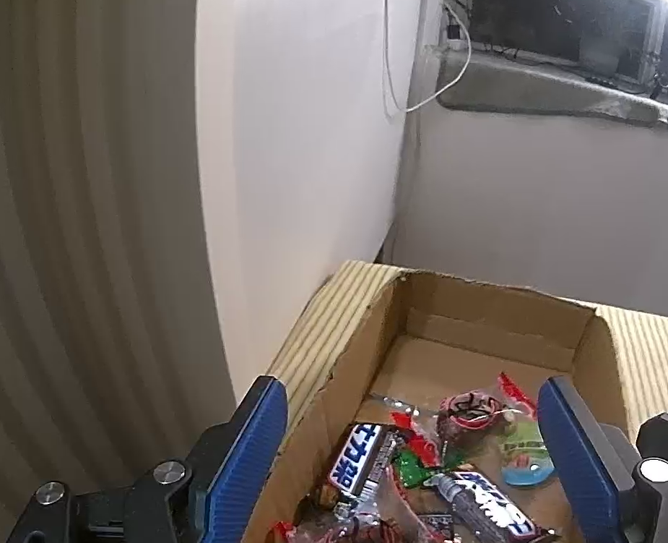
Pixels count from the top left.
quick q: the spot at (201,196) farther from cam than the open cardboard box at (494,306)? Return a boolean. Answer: False
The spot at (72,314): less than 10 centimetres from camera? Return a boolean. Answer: False
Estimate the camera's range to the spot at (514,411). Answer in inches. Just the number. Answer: 10.2
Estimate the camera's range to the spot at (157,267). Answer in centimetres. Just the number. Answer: 23.3
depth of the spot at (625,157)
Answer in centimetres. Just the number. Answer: 67.1
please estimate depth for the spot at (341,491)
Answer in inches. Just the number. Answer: 8.6
